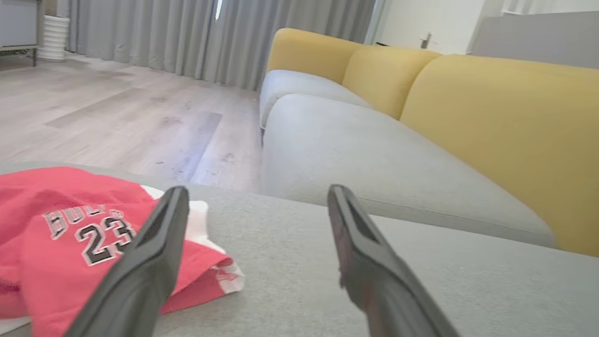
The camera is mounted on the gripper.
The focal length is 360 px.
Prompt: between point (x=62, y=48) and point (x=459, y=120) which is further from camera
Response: Point (x=62, y=48).

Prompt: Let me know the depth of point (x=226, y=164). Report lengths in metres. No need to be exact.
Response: ~1.6 meters.

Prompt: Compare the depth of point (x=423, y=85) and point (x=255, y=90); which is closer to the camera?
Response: Point (x=423, y=85).

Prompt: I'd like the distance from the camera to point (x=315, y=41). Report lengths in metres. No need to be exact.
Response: ~2.8 meters.

